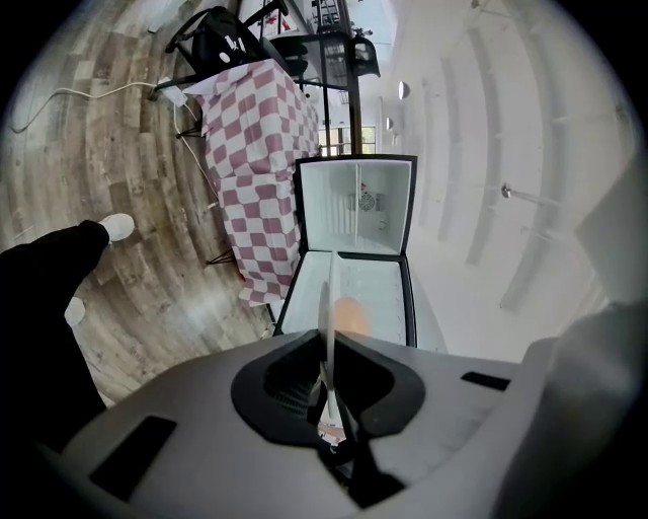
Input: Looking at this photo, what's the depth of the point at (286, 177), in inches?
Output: around 21.0 inches
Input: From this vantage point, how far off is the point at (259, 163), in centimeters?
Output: around 47.9 centimeters
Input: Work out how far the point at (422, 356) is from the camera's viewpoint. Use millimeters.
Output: around 61 millimeters
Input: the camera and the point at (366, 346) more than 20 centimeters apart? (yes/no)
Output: no
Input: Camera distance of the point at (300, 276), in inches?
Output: around 22.0 inches
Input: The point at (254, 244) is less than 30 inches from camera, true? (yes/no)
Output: yes
